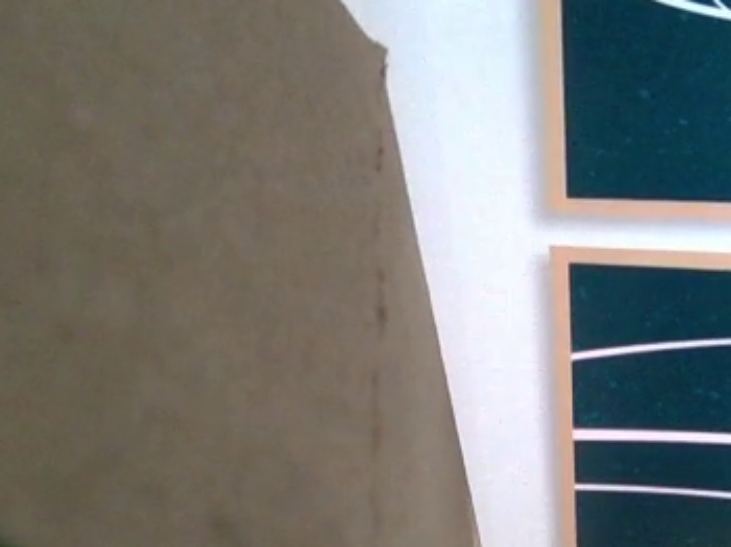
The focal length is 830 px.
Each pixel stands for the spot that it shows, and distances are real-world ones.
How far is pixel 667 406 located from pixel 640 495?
9.3cm

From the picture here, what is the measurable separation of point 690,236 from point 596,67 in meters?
0.11

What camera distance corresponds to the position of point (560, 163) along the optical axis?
0.45 meters

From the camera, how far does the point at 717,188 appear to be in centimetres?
42.7

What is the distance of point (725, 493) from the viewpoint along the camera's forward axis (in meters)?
0.55

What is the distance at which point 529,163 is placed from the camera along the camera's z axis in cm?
45.6

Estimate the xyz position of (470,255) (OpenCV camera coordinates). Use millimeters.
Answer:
(65, -10, 502)

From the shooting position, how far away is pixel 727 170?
42.0 centimetres

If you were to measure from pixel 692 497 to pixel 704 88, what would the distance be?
0.992 ft

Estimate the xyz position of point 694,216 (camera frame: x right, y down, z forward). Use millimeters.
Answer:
(179, -31, 440)

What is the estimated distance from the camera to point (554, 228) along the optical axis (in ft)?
1.55

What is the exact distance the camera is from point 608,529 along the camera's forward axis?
60.6cm

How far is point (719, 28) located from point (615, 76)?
53 mm

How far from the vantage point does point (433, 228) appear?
0.50 m

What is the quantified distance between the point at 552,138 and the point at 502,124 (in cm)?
2.8

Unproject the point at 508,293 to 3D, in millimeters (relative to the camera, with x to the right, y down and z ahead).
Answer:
(89, 13, 509)

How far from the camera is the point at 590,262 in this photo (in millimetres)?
477

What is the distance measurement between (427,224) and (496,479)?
8.85 inches
